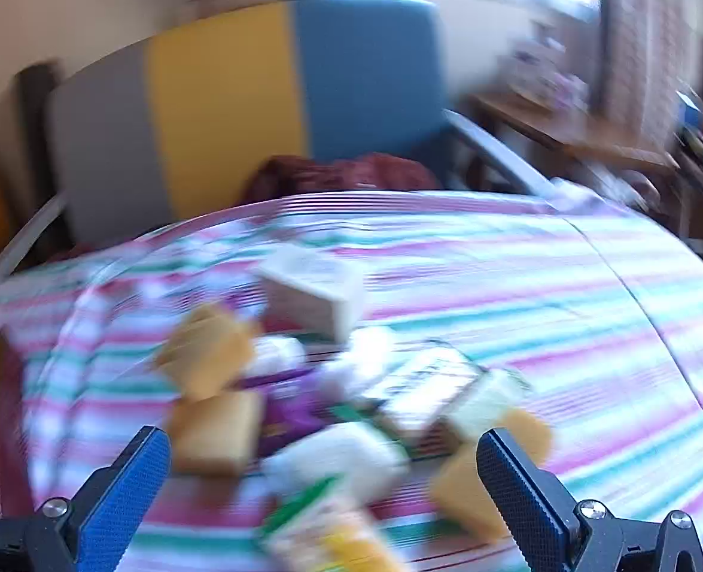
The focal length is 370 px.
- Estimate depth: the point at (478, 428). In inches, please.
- About 8.5 inches from the camera.
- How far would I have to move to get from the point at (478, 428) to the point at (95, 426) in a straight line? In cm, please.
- Straight line: 30.4 centimetres.
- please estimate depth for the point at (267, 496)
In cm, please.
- The camera is 21.1 centimetres from the point at (267, 496).
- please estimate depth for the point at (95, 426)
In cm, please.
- It's 24.2 centimetres away.
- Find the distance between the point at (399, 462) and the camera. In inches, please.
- Approximately 8.0 inches.
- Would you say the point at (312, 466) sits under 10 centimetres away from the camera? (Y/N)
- N
